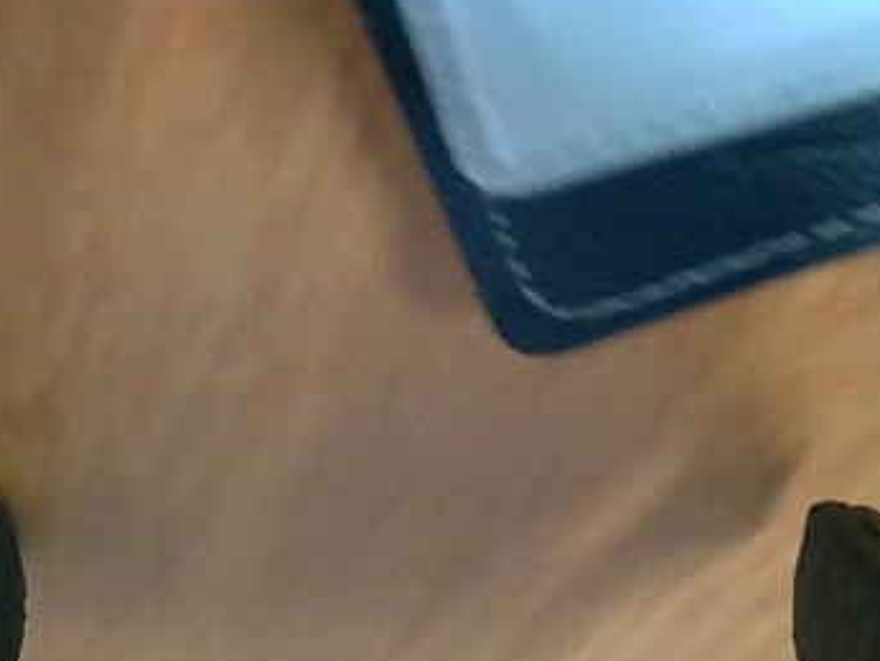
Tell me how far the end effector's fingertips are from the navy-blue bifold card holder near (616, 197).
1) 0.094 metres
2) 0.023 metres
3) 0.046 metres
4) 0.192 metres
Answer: 3
